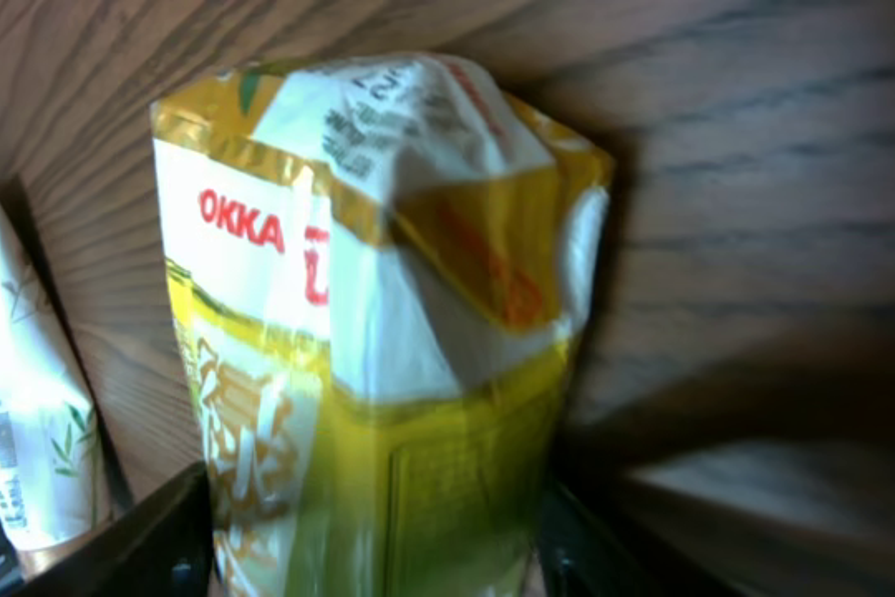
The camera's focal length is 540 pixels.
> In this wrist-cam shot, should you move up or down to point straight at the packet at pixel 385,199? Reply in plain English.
Seen from the hand camera, aiming at the packet at pixel 385,199 calls for a shift up.
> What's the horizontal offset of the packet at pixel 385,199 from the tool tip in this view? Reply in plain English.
Seen from the wrist camera, the packet at pixel 385,199 is offset from the fingertips by 1 mm right.
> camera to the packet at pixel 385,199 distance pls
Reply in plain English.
The depth of the packet at pixel 385,199 is 54 mm.
